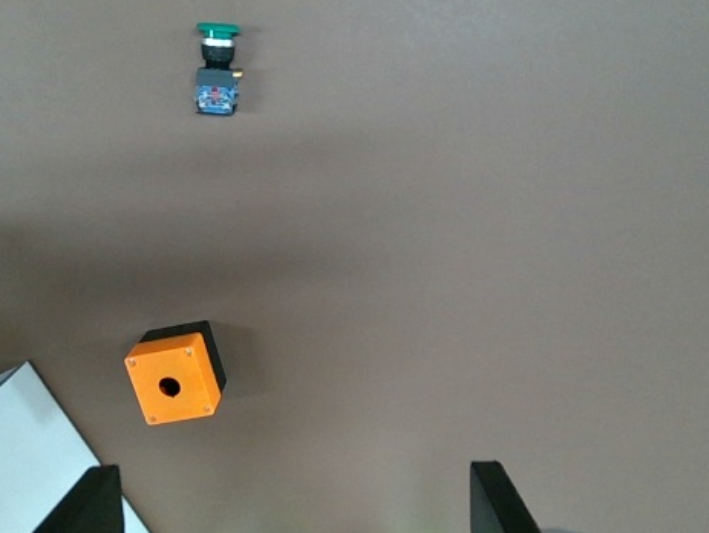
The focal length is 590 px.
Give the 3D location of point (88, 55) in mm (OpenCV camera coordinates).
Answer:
(-249, -197, 540)

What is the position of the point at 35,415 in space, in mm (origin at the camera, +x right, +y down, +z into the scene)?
(-337, 158, 614)

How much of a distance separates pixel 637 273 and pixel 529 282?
10.9cm

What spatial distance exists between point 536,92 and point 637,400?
0.352 metres

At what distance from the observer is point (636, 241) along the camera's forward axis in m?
0.593

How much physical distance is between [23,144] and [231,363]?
0.306 m

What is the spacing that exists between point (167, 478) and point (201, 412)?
0.160 meters

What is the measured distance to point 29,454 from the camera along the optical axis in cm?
58.2

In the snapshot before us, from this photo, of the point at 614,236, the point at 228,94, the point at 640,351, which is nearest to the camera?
the point at 228,94

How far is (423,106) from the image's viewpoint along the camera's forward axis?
0.553 m

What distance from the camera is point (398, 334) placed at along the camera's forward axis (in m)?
0.630

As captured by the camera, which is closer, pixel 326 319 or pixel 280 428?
pixel 326 319

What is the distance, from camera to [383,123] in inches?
21.99

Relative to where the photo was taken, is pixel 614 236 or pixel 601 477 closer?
pixel 614 236

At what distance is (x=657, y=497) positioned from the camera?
2.276 feet

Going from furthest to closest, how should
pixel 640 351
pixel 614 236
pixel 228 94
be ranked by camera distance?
pixel 640 351, pixel 614 236, pixel 228 94

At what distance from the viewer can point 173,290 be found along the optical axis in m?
0.617

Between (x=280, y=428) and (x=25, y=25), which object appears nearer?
(x=25, y=25)

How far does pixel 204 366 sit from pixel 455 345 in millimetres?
261

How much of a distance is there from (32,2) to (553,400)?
65.4 cm

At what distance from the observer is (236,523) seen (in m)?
0.715

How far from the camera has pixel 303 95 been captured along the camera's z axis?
551 mm

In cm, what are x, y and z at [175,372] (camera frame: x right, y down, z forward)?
(-17.6, 10.4, 57.7)
